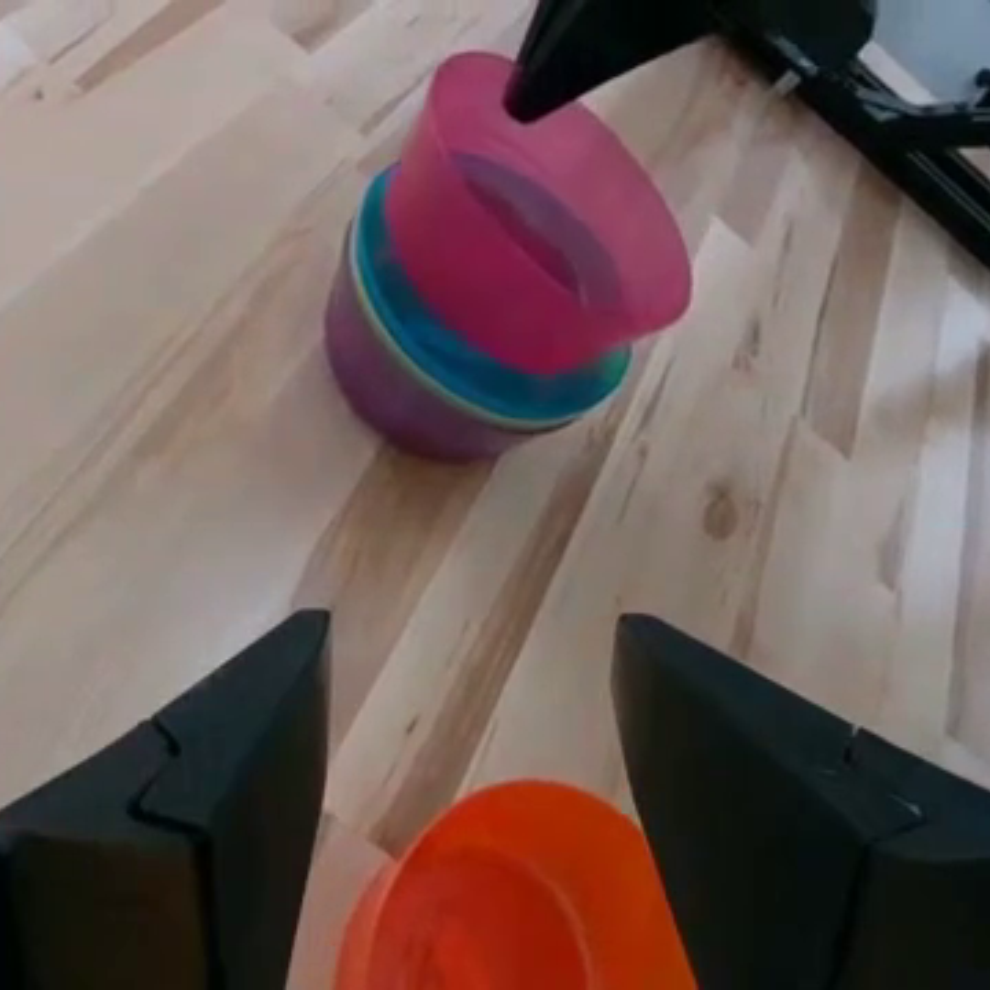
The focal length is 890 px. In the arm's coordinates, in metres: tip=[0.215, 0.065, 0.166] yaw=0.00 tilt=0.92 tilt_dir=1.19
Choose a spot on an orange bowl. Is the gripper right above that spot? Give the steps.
Orange bowl: pixel (521, 906)
Going straight down, the gripper lands at: (161, 839)
Error right in the image ≈ 0.123 m
Error up in the image ≈ -0.015 m
Image right, in the arm's axes = (cos(yaw), sin(yaw)) = (cos(0.00), sin(0.00)) = (1.000, 0.000)
Image up, in the arm's axes = (-sin(yaw), cos(yaw)) = (0.000, 1.000)
Move = error right · image right + error up · image up = 0.123 · (1.000, 0.000) + (-0.015) · (0.000, 1.000) = (0.123, -0.015) m
Target = tip + move = (0.215, 0.065) + (0.123, -0.015) = (0.338, 0.050) m
Length of the move = √(0.123² + (-0.015)²) = 0.124 m
Lined up (within 0.02 m)? 0.124 ≥ 0.02, so no
